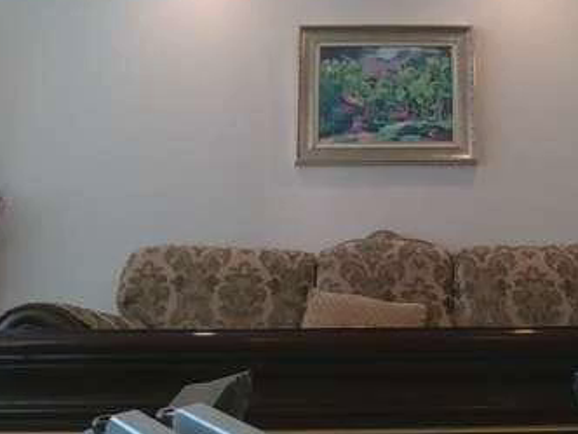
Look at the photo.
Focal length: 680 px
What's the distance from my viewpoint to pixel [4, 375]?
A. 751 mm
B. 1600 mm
A.
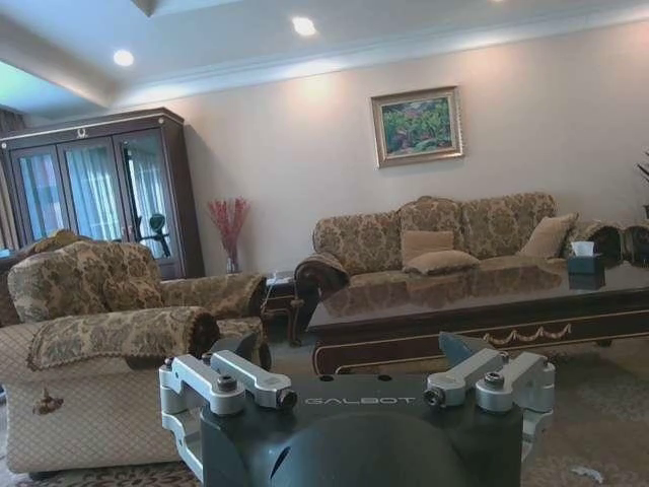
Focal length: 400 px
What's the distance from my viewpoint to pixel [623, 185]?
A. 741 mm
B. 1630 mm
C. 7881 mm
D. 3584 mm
D.
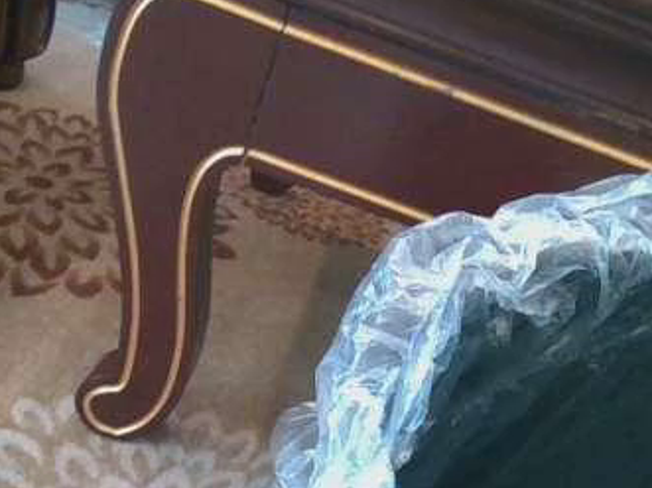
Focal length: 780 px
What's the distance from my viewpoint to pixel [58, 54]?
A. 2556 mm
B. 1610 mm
B.
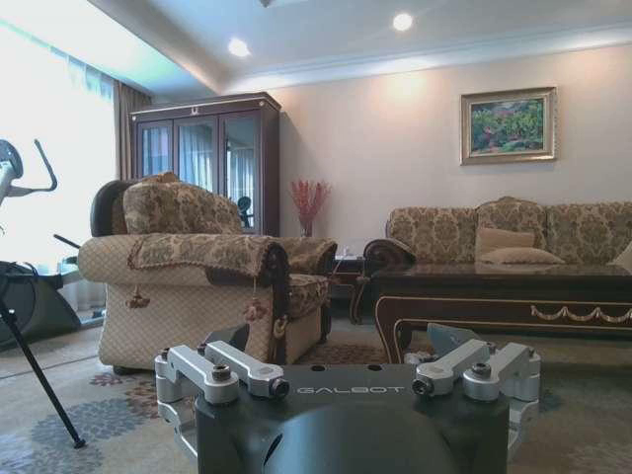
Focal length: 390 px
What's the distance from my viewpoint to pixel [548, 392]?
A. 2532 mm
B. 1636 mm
B.
